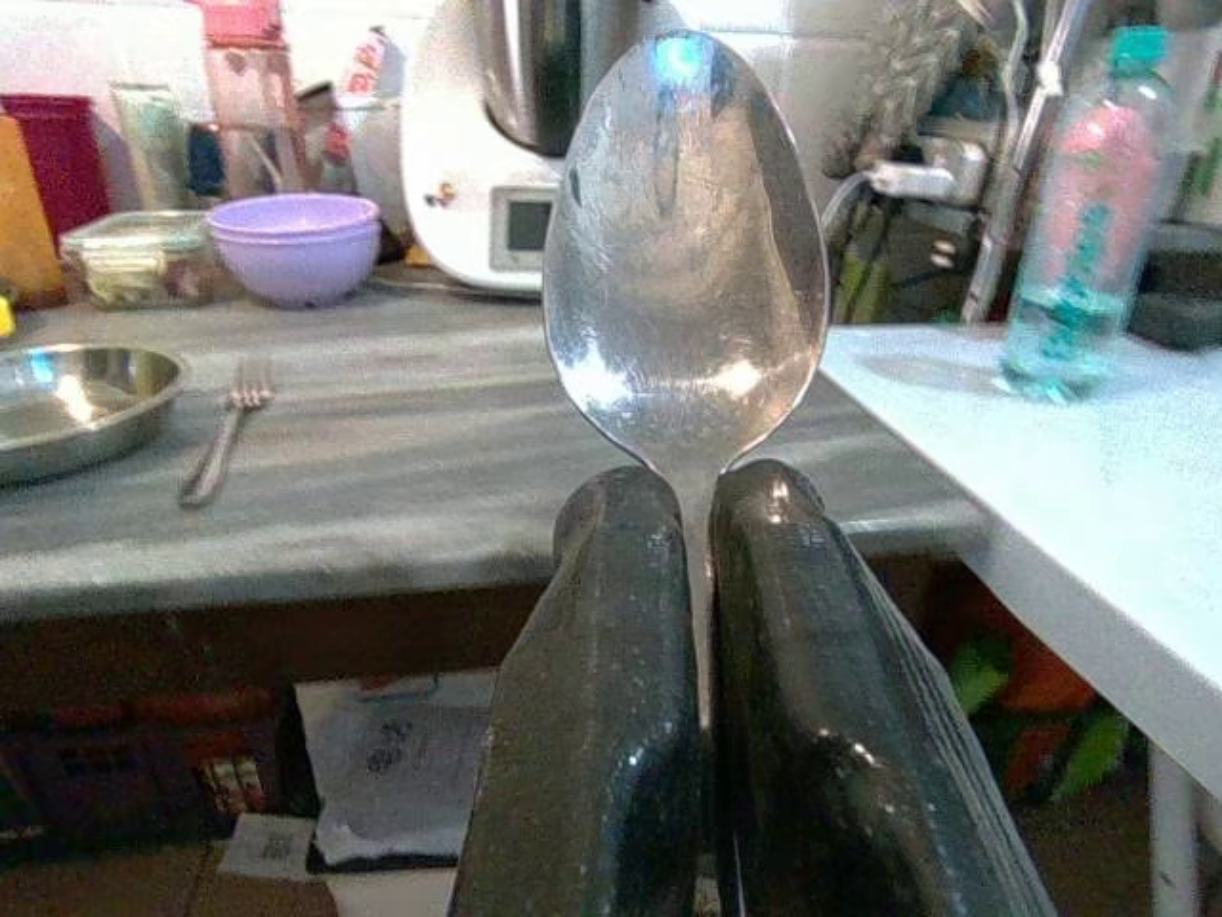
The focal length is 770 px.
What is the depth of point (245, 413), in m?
0.464
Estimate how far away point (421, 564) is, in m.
0.346
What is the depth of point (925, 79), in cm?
81.5
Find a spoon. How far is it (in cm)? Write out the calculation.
Pixel: (686, 251)
Opposite edges: (558, 377), (812, 377)
Size in pixels = 812 - 558 = 254 px
True size ≈ 3.9 cm
Distance from the camera = focal length × true size / size in pixels = 770 × 3.9 / 254 = 11.8 cm
